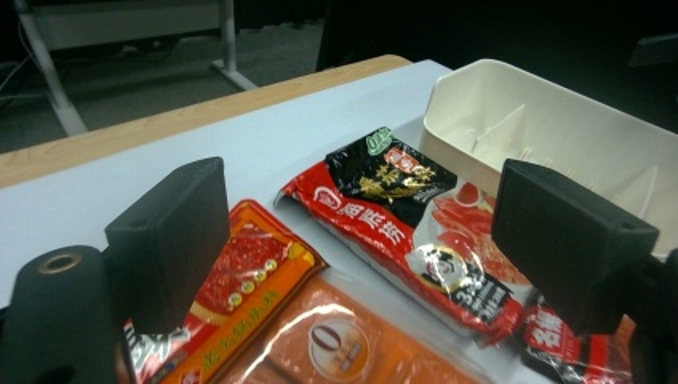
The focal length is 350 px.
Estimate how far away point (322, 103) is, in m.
0.446
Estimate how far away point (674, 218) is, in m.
0.318
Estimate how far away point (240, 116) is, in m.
0.396
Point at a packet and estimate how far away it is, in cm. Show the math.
Pixel: (408, 215)
Endpoints: (327, 156), (520, 299)
Apparent span = √((520 - 327)² + (299 - 156)²) = 240 px
True span ≈ 18.5 cm
Distance = focal length · true span / apparent span = 350 · 18.5 / 240 = 27.0 cm
